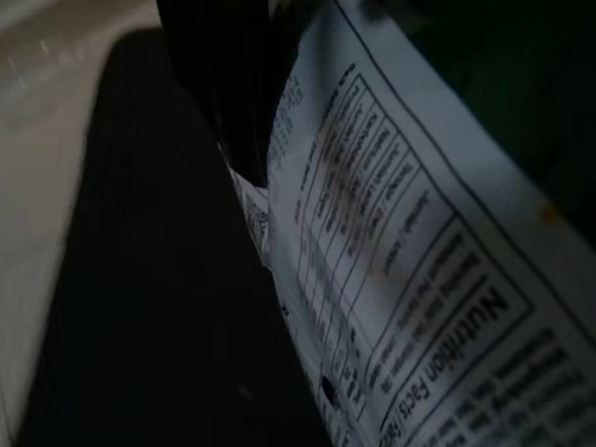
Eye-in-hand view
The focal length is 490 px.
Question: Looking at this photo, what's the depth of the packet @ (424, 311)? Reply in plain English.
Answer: It's 6.8 centimeters away.

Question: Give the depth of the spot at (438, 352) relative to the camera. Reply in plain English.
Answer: Looks like 7.0 centimeters.

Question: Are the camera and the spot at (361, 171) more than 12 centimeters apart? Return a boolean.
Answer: False

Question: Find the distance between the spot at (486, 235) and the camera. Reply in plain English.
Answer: Looks like 6.6 centimeters.

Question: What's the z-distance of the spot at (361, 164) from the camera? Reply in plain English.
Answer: It's roughly 6.8 centimeters from the lens.

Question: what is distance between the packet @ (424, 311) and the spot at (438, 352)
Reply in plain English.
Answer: My estimate is 0.7 centimeters.

